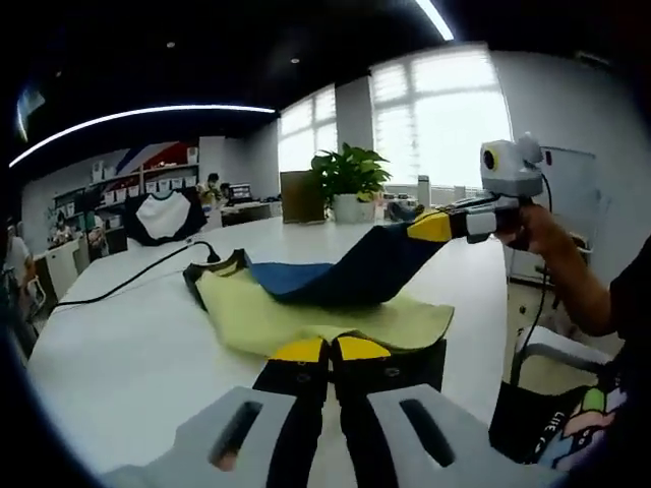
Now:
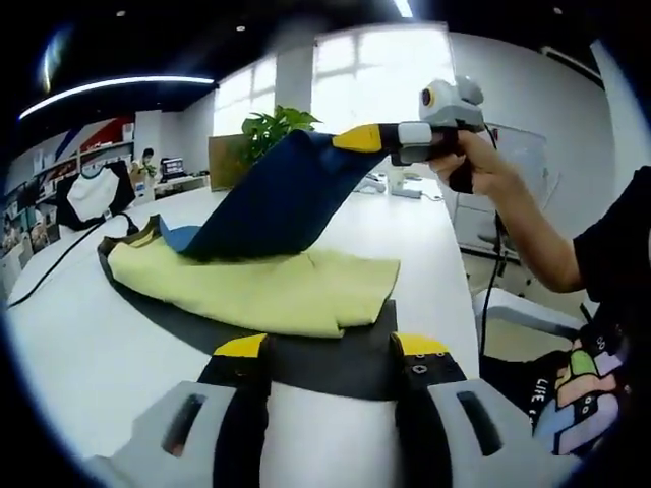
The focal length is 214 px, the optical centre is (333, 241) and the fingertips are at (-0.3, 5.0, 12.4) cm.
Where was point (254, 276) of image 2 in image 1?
[340, 318]
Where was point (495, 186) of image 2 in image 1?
[547, 248]
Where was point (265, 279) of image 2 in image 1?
[348, 320]
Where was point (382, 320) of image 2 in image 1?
[434, 356]
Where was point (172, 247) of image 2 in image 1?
[260, 283]
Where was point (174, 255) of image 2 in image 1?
[263, 290]
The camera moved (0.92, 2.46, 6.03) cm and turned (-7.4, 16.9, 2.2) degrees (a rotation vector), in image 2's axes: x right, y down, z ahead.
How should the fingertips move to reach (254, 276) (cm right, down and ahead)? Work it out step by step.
Same point in image 1: (340, 318)
Lens distortion: too large to triangulate
Depth ≈ 19.5 cm
Right of the camera ≈ -7.5 cm
Down from the camera ≈ 3.3 cm
From the fingertips = (right, down, depth) − fingertips = (-7.5, 3.3, 19.5) − (-0.3, 5.0, 12.4) = (-7.2, -1.7, 7.1) cm
If I closed now, would that point be between the fingertips? no
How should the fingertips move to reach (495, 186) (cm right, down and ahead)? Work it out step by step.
Same point in image 1: (547, 248)
Lens distortion: too large to triangulate
Depth ≈ 19.0 cm
Right of the camera ≈ 18.9 cm
Down from the camera ≈ -6.4 cm
From the fingertips = (right, down, depth) − fingertips = (18.9, -6.4, 19.0) − (-0.3, 5.0, 12.4) = (19.2, -11.4, 6.6) cm
If I closed now, would that point be between the fingertips? no
